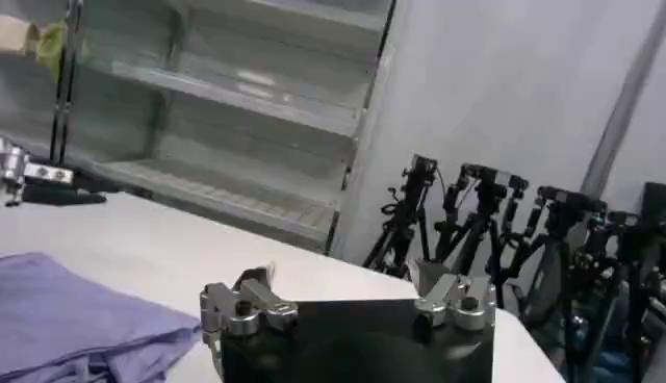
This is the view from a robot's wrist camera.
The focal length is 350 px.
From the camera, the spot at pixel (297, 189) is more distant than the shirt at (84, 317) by 1.2 meters.
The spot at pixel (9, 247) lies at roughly 0.5 meters from the camera.
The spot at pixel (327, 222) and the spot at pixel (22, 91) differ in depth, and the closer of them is the spot at pixel (327, 222).
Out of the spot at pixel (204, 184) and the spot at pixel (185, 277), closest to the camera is the spot at pixel (185, 277).
